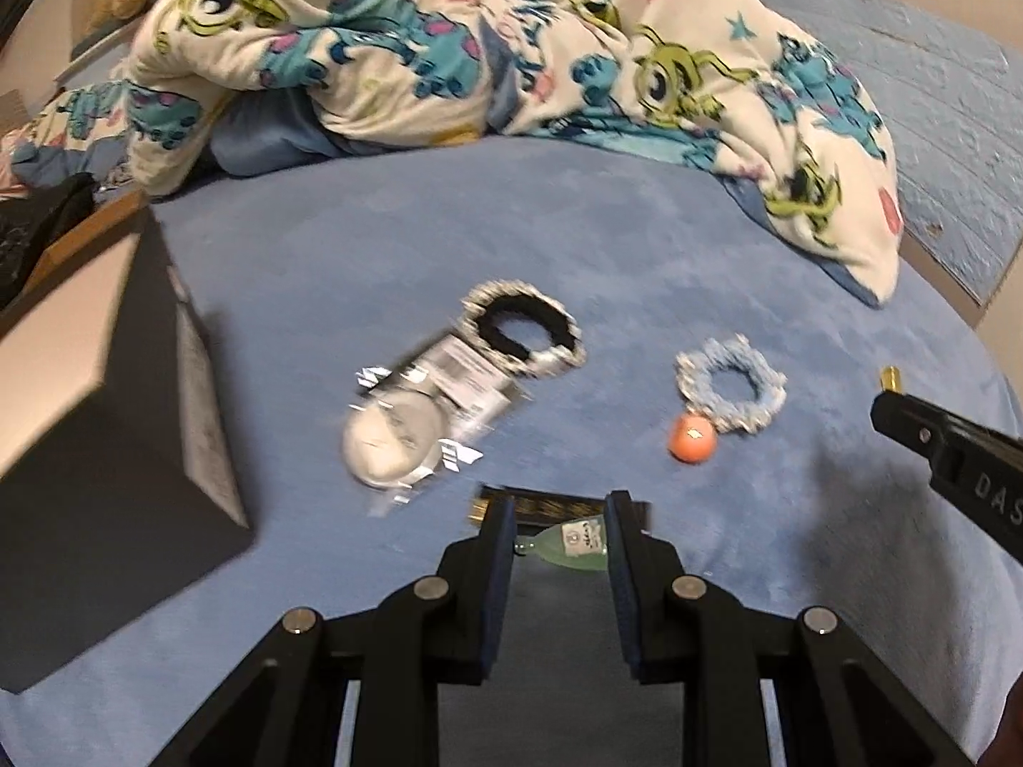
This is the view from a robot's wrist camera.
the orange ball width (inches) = 1
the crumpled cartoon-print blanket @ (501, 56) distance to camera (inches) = 18
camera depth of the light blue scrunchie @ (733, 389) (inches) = 10
